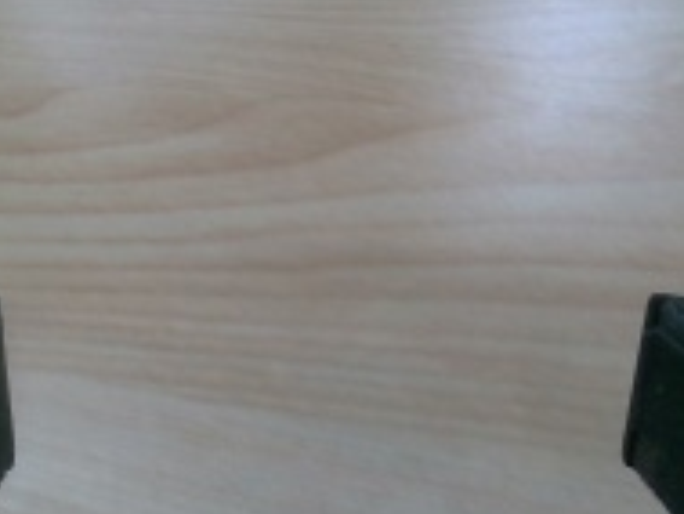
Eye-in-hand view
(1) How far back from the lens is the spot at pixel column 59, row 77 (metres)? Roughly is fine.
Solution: 0.21 metres
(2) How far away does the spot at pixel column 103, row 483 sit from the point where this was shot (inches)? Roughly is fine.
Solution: 5 inches
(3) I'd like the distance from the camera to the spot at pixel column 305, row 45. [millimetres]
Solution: 212 millimetres
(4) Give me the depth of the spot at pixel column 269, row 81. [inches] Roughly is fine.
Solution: 8 inches
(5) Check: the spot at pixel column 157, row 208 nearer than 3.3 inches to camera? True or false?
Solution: False
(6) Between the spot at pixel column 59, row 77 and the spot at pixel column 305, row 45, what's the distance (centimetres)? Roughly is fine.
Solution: 7 centimetres
